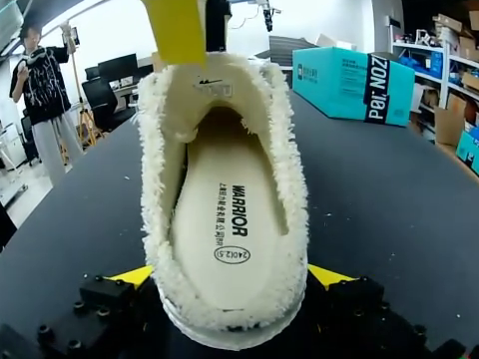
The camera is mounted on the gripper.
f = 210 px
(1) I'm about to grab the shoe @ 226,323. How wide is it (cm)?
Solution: 6.8 centimetres
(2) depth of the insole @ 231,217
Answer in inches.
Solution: 4.2 inches
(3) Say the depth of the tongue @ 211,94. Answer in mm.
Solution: 125 millimetres
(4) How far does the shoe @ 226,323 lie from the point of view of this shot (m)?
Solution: 0.057 metres
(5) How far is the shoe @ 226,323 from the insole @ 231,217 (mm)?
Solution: 57 millimetres
